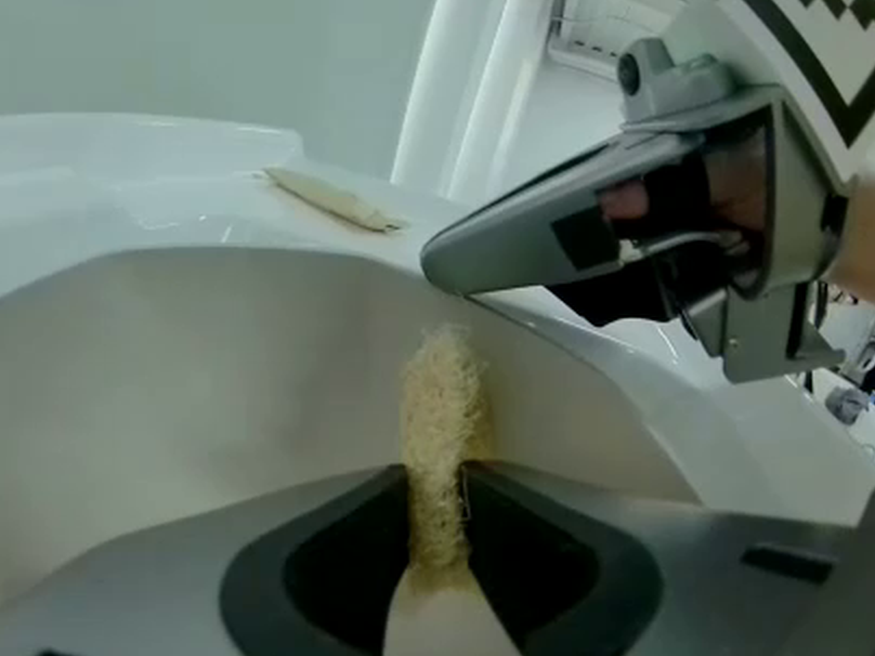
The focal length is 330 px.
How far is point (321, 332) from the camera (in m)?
0.153
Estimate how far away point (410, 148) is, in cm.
114.1
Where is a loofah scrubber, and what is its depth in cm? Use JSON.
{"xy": [438, 408], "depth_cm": 10.9}
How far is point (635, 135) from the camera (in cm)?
9.5
